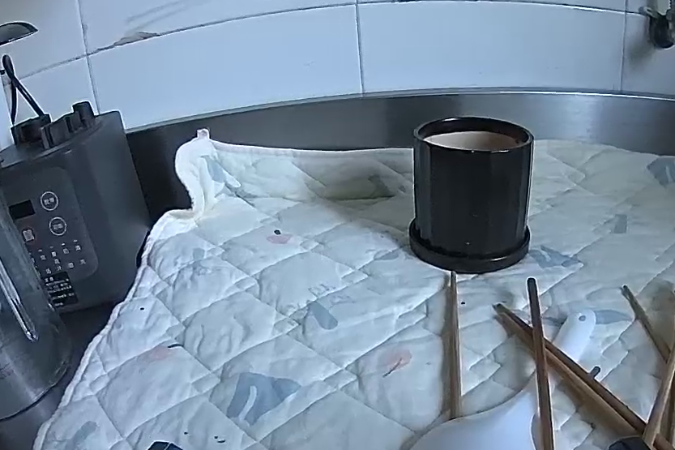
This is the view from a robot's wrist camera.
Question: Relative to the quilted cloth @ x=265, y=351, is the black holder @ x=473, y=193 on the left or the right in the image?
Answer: right

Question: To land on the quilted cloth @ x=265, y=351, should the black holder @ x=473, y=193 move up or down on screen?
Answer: down

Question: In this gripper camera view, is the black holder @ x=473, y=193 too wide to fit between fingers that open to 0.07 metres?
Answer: Yes

